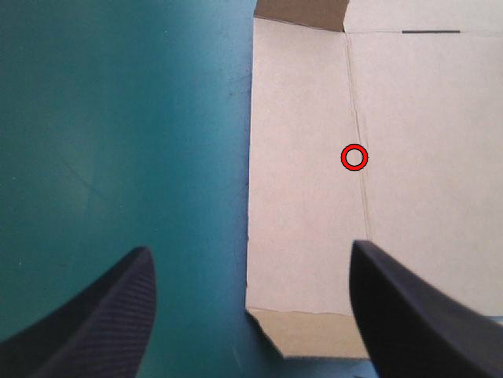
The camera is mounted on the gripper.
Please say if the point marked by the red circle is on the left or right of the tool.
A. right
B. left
A. right
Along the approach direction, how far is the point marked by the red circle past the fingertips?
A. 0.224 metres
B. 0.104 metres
A. 0.224 metres
